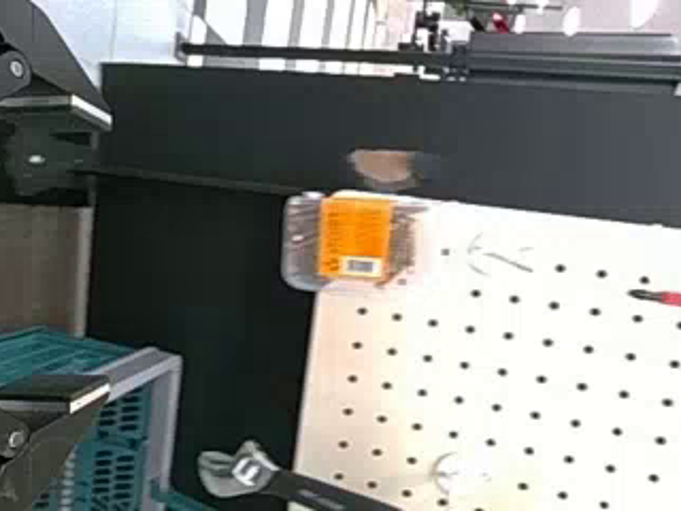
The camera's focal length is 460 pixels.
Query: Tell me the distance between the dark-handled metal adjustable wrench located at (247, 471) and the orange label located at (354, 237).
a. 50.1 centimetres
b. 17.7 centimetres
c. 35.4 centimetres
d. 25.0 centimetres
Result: b.
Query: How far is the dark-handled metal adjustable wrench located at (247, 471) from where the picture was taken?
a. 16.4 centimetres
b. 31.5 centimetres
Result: b.
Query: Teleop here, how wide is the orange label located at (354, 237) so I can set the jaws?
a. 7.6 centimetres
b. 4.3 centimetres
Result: b.
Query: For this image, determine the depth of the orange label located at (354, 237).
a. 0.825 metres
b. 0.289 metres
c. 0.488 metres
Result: b.
